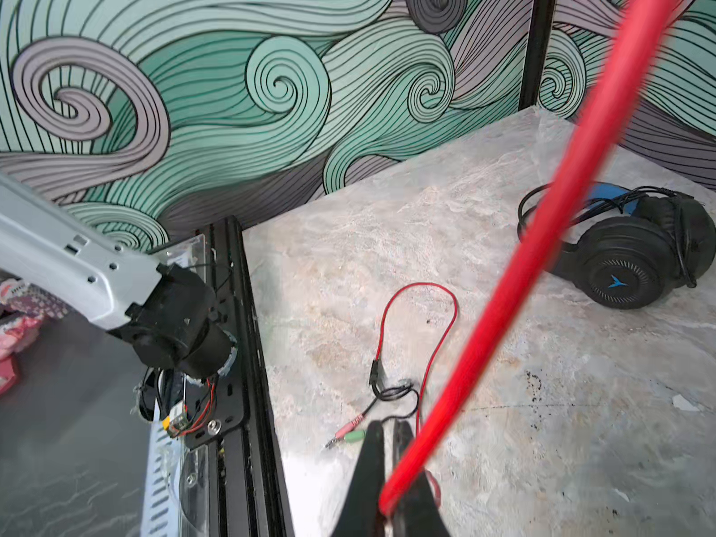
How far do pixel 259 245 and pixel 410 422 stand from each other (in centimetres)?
40.0

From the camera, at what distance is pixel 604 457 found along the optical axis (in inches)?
10.59

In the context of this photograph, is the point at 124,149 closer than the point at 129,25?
No

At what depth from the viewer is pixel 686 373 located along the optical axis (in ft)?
0.95

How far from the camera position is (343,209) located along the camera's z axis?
1.951 ft

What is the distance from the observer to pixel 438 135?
69.8cm

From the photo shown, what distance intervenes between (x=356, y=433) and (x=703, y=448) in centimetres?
33.4

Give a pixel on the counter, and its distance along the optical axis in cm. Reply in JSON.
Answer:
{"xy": [597, 419], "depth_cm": 28.8}

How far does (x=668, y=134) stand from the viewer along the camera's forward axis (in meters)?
0.46

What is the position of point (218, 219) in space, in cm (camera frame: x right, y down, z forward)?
(-28.4, -9.6, 65.8)

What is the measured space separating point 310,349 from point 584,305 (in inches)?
14.25

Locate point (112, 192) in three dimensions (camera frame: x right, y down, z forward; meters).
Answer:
(-0.419, -0.123, 0.567)

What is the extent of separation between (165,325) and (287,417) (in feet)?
0.54

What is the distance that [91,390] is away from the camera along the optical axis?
46.8 centimetres

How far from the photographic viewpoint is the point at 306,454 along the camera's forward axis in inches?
13.51

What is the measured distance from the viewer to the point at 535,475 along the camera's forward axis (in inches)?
10.87

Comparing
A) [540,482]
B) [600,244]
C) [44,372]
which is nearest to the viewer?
[540,482]

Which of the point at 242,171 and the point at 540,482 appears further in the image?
the point at 242,171
